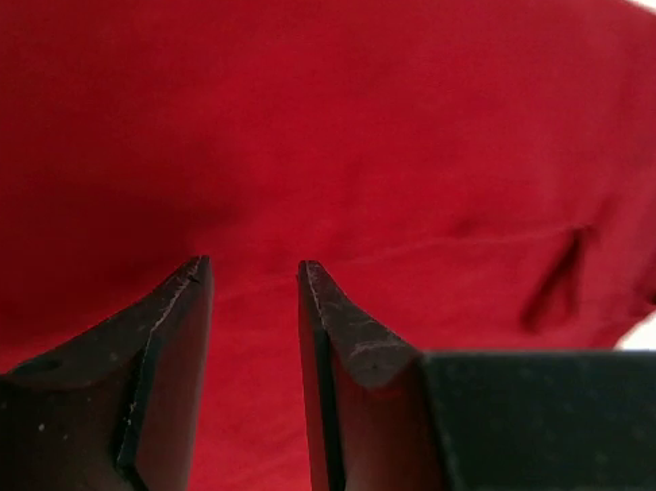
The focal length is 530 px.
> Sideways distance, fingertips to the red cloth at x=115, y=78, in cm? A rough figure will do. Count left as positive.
3
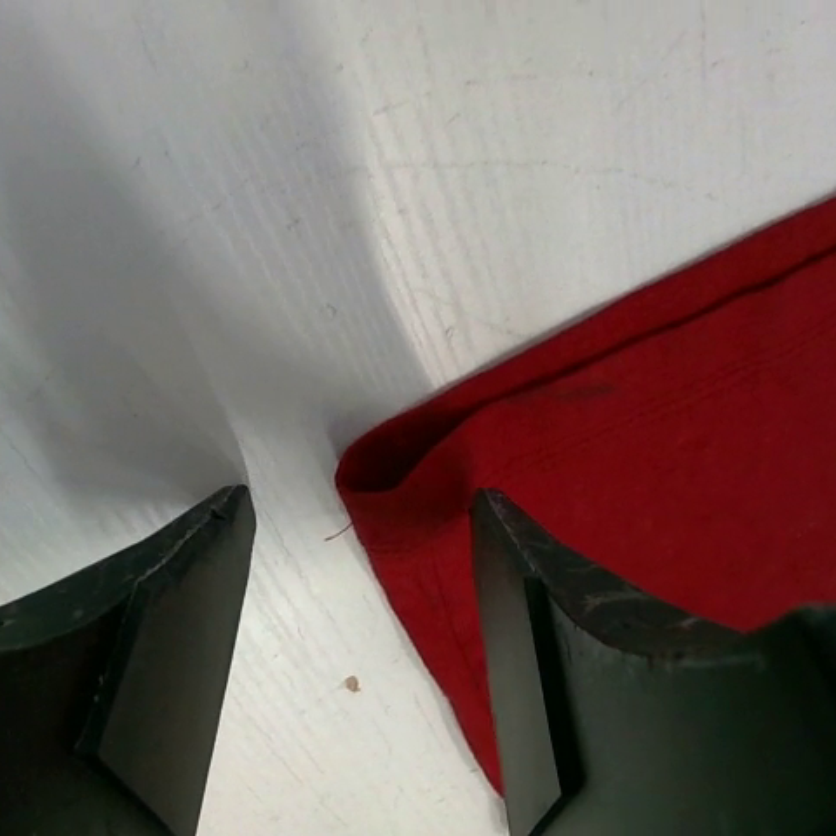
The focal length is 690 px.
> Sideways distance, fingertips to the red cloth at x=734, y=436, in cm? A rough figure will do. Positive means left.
-10
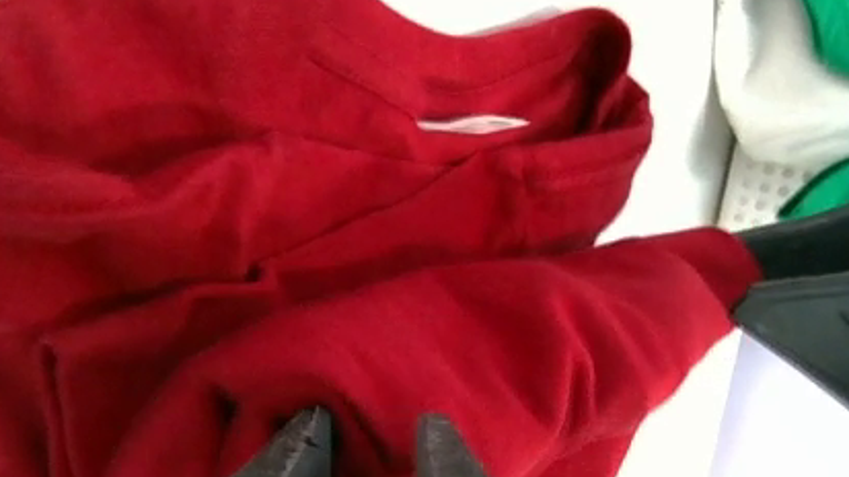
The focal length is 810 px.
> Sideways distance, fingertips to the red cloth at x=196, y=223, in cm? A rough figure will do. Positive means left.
4
